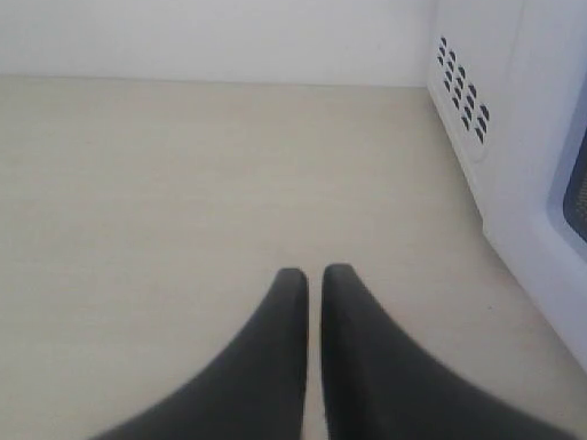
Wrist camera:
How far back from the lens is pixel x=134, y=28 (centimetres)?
Around 64.1 centimetres
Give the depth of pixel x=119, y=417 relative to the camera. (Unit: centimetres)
Around 32.2 centimetres
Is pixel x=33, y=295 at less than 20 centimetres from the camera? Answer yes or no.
No
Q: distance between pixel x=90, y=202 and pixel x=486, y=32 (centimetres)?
Around 35.3 centimetres
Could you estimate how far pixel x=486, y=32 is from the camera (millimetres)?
Around 436 millimetres
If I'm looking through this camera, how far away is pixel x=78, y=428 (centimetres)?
Around 31.7 centimetres
